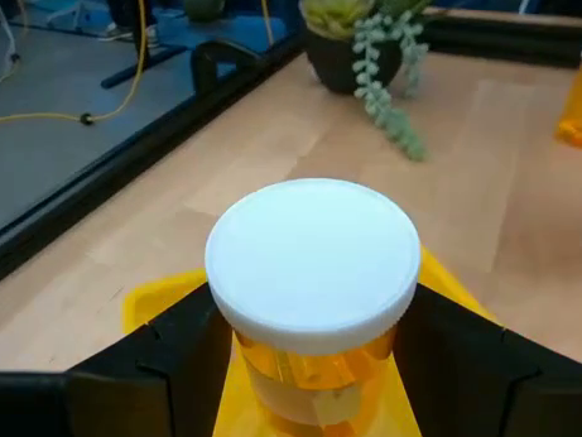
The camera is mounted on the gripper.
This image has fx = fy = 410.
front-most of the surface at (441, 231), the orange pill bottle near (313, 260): The orange pill bottle near (313, 260)
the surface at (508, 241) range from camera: 24 cm
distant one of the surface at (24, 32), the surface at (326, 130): The surface at (24, 32)
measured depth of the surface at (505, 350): 7 cm
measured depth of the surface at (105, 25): 338 cm
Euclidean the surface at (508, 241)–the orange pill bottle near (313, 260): 20 cm
